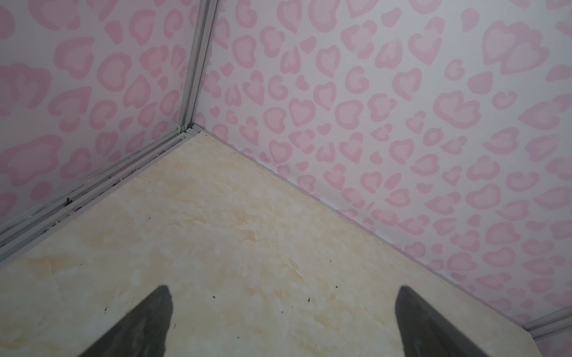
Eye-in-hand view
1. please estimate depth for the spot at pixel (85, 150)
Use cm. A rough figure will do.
44 cm.
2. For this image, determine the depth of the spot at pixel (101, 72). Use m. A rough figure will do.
0.39 m.
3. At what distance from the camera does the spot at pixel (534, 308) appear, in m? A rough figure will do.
0.71 m.
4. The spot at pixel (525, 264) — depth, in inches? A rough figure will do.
26 in.
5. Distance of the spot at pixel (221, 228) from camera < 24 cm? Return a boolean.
False
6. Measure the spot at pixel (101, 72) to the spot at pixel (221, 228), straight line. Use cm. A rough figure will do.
34 cm.
